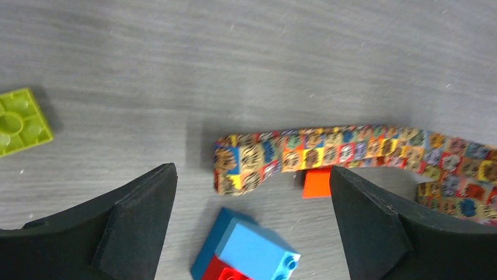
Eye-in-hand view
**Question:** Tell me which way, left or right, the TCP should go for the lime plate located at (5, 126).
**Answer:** left

